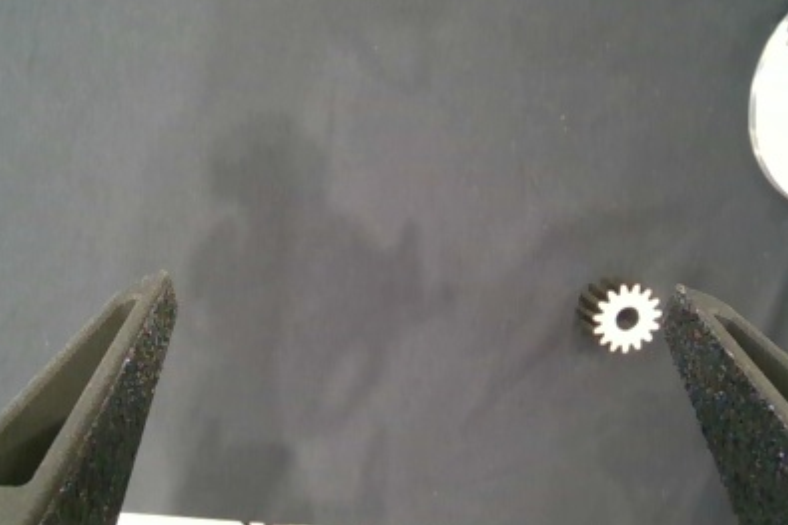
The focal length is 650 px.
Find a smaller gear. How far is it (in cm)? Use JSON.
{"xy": [617, 304], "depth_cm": 37.9}
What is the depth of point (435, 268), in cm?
38.6
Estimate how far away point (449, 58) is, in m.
0.354
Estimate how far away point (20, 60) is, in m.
0.332
